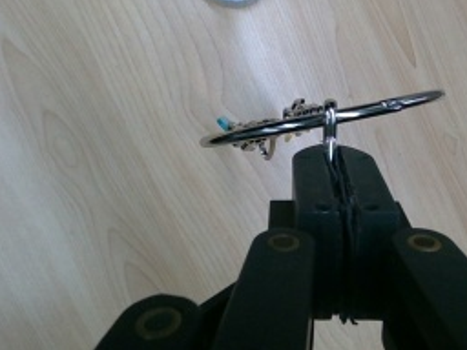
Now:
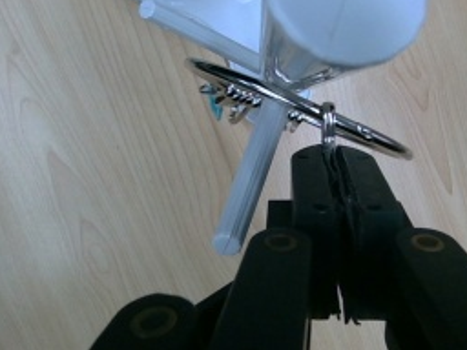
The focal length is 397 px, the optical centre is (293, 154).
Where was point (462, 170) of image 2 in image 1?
[423, 43]
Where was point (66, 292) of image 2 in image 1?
[33, 191]
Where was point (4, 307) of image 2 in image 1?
out of view
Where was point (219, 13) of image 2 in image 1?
out of view
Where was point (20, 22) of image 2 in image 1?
out of view
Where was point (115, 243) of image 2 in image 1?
[84, 134]
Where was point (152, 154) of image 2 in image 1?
[116, 38]
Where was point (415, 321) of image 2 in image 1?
on the gripper
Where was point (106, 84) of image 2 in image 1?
out of view
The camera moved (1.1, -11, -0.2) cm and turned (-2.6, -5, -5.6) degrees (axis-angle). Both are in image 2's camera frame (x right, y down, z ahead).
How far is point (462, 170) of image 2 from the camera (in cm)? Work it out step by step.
Same point in image 1: (423, 43)
Lens distortion: small
With the camera's turn undone = (423, 43) rotated by (2.6, 5, 5.6) degrees = (476, 35)
Disparity in y = 35 - 170 = -135 px
Pixels from centre = 35 - 154 = -119 px
Depth = (focal length * move down - pixels from centre * move ahead) / disparity = (397 * (-11) - (-119) * (-0.2)) / (-135) = (-4367 - 23.8) / (-135) = -4390.8 / (-135) = 32.5 cm
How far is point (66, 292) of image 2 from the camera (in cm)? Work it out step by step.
Same point in image 1: (33, 191)
Lens distortion: small
With the camera's turn undone = (33, 191) rotated by (2.6, 5, 5.6) degrees = (79, 149)
Disparity in y = 149 - 292 = -143 px
Pixels from centre = 149 - 154 = -5 px
Depth = (focal length * move down - pixels from centre * move ahead) / disparity = (397 * (-11) - (-5) * (-0.2)) / (-143) = (-4367 - 1) / (-143) = -4368 / (-143) = 30.5 cm
